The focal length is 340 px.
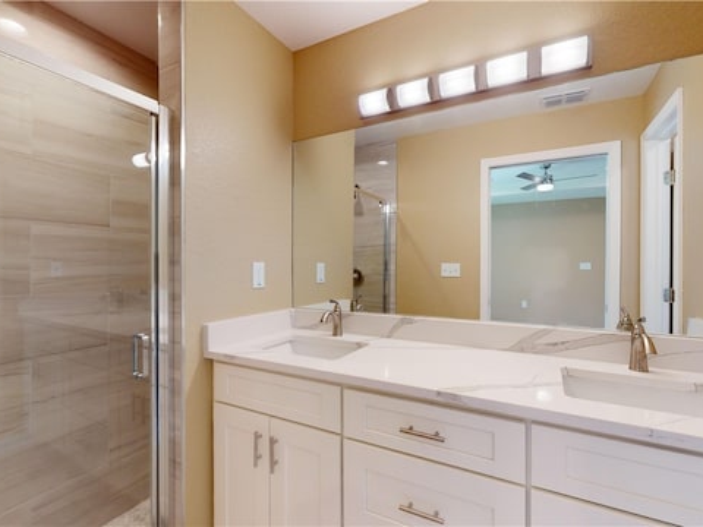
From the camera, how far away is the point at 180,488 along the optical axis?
1.35 metres

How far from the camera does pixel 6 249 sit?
151 cm

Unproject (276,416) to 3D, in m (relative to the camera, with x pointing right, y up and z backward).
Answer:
(-0.27, -0.55, -1.25)

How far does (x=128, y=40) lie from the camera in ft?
6.47

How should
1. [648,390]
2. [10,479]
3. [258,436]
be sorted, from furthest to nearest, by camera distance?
[10,479] → [258,436] → [648,390]

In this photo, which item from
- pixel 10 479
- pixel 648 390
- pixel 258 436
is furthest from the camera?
pixel 10 479

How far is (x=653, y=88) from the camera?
1217mm

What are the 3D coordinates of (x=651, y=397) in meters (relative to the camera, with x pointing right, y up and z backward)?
(0.91, -0.41, -1.03)

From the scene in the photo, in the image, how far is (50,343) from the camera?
1.66 meters

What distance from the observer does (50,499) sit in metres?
1.63

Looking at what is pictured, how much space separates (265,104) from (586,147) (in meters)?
1.45

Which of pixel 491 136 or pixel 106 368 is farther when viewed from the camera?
pixel 106 368

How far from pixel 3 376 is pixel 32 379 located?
0.36 ft

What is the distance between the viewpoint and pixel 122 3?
5.59 feet

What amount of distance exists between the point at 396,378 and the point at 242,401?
2.15 feet

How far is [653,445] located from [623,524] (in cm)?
19

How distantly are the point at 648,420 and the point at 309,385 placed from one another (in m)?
0.91

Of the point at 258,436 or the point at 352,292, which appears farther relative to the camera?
the point at 352,292

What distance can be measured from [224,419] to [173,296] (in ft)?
1.74

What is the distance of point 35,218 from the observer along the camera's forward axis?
1595mm

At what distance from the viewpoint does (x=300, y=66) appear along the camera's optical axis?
74.8 inches

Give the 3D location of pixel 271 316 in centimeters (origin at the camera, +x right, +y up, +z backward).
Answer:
(-40, -27, -173)
